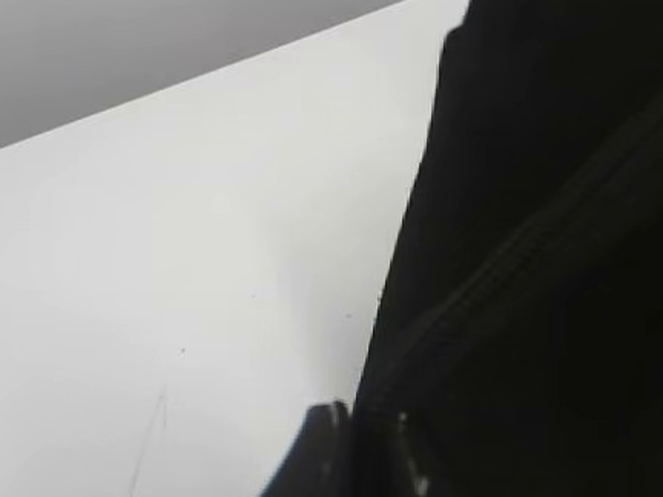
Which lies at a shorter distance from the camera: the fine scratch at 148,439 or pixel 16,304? fine scratch at 148,439
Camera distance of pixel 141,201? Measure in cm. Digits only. 38.3
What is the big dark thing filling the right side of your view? It looks like black fabric, perhaps a garment or cloth, with a ridge like a seam running across it.
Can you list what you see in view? Black fabric-like material, a white surface with small marks, a grey area, dark gripper tips
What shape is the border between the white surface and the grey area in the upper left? A straight, slanted line
